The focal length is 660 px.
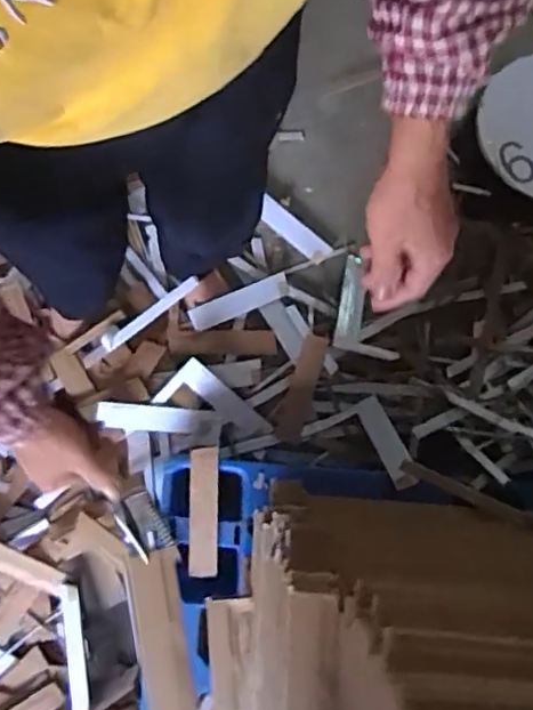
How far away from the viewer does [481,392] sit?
1.113 metres

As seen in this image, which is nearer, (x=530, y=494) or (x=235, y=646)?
(x=235, y=646)

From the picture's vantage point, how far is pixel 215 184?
64.4 cm

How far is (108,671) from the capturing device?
3.593 feet

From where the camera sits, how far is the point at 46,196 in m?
0.605

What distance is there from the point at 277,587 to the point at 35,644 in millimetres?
461

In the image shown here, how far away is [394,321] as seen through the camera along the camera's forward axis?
1.174m

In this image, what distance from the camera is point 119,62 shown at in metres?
0.258

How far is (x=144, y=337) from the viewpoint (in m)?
1.130

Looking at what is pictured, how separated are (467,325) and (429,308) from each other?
0.070m

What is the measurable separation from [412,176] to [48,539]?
0.909 m

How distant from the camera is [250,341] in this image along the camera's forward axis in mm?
1161

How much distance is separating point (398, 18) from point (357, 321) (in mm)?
826

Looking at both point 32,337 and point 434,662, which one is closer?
point 434,662

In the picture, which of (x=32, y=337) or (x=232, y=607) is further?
(x=232, y=607)

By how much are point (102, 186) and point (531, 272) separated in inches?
32.91

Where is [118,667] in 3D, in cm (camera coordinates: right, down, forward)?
(-23.9, 48.6, 110.2)

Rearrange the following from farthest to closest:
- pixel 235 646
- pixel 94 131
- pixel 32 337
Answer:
pixel 235 646, pixel 32 337, pixel 94 131

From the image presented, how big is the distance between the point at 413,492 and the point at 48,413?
2.157ft

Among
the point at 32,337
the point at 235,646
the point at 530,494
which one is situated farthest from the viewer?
the point at 530,494

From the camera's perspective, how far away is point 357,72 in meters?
1.179

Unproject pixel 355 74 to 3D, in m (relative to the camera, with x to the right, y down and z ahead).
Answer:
(0.165, -0.528, 1.183)

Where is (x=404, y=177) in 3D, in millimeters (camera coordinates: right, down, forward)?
(86, -114, 408)
